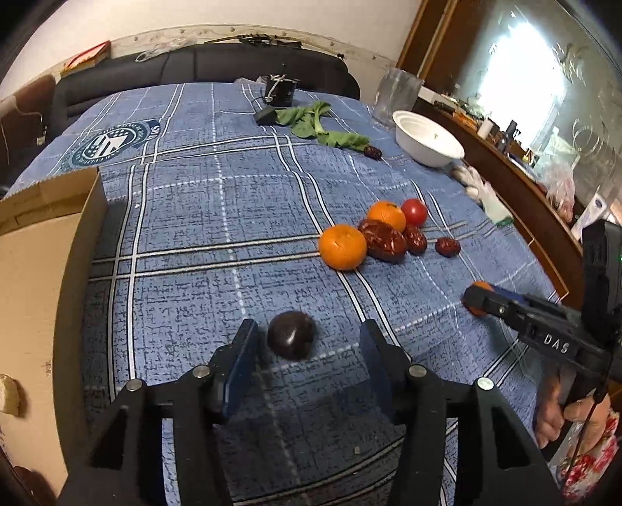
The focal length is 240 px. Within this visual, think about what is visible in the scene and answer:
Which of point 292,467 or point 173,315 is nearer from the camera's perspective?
point 292,467

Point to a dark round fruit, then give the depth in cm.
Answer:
(290,339), 11.4 cm

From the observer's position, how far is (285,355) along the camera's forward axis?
114 millimetres

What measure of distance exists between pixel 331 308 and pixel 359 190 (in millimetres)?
141

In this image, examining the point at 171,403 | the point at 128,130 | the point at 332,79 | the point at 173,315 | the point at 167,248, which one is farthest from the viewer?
the point at 332,79

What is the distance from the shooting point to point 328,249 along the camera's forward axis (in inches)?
6.15

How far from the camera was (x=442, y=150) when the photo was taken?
0.378 m

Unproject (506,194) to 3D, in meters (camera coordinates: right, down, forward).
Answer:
(0.614, -0.211, 0.537)

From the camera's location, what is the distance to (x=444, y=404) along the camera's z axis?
0.183 feet

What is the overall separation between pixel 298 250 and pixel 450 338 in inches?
5.28

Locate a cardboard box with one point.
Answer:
(42,273)

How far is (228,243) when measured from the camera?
0.518 ft

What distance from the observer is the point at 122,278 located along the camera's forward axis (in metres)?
0.118

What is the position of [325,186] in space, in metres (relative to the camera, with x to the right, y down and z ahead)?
(0.015, -0.072, 0.221)

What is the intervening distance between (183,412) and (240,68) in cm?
129.3

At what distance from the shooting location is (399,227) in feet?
0.629

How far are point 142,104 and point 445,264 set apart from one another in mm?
547

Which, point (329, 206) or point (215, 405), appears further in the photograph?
point (329, 206)

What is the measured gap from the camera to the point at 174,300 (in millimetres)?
122
